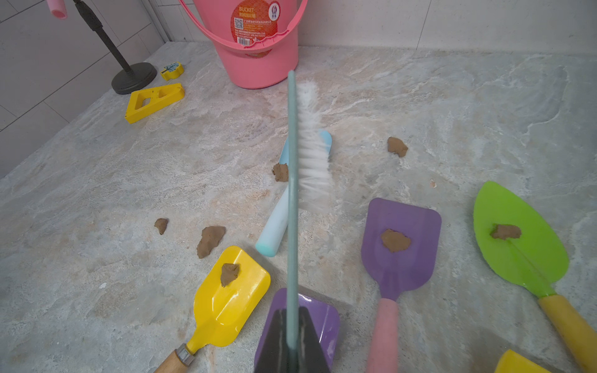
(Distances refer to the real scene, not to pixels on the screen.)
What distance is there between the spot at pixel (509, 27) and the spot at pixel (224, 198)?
57.2cm
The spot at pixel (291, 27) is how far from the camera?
36.1cm
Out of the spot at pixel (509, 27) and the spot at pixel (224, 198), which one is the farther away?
the spot at pixel (509, 27)
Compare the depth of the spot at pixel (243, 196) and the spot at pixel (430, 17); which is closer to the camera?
the spot at pixel (243, 196)
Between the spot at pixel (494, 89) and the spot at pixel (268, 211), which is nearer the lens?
the spot at pixel (268, 211)
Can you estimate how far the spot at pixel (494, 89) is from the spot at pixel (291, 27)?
34.7cm
